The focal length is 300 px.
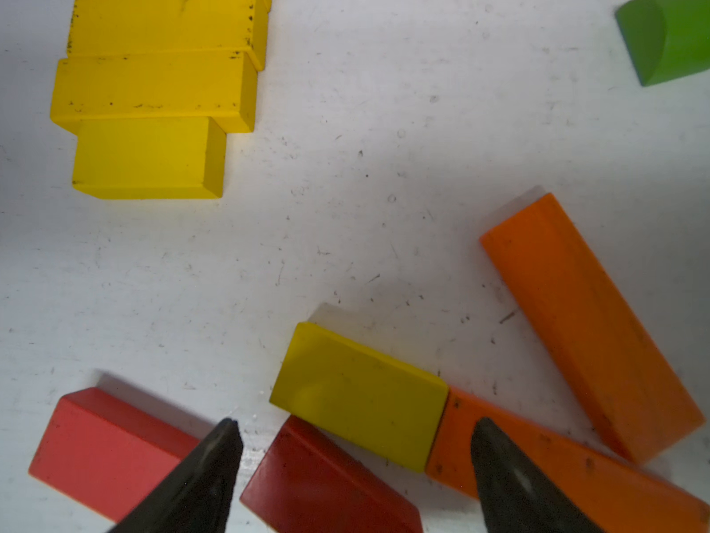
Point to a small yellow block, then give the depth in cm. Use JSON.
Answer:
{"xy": [357, 396], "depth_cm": 11.1}

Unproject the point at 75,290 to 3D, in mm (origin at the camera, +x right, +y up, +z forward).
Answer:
(-129, -10, 138)

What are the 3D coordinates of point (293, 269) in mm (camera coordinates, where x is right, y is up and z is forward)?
(-27, -1, 132)

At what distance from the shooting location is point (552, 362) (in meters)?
0.120

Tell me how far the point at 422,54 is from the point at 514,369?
0.137 meters

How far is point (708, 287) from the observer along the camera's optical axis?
0.390 ft

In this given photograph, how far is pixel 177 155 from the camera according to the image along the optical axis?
0.413ft

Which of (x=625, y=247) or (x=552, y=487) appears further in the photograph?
(x=625, y=247)

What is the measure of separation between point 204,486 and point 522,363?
116 millimetres

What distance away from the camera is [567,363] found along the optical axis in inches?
4.35

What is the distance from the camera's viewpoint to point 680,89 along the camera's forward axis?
12.9cm

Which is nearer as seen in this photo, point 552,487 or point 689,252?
point 552,487

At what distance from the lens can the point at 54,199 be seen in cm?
14.4

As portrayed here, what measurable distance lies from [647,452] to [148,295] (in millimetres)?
201

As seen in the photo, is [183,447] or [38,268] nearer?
[183,447]

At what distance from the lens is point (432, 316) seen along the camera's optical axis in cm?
12.6

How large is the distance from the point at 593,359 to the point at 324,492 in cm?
10.5

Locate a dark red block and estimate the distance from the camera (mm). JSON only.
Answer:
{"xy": [323, 479], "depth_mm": 108}

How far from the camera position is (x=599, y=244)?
4.88 inches
